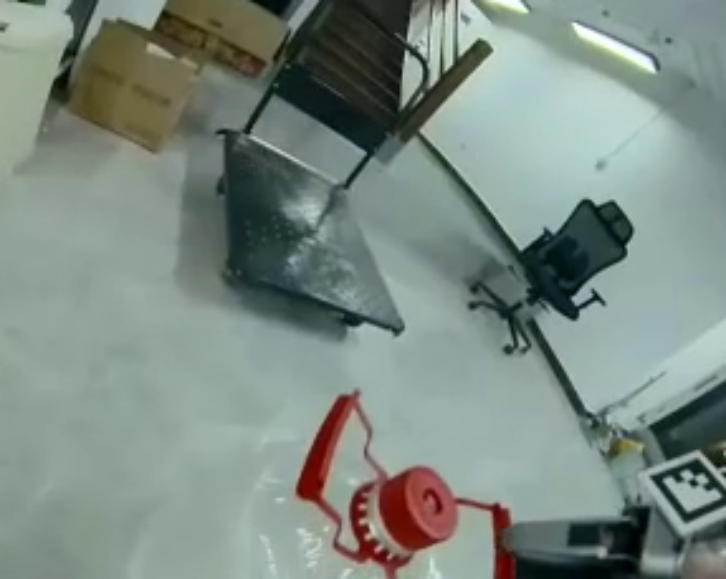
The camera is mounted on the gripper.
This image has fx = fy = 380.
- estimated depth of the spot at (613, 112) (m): 3.71
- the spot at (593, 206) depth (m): 2.58
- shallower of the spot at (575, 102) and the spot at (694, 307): spot at (694, 307)
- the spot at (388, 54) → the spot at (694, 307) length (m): 3.99
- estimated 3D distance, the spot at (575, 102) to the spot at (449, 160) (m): 1.76
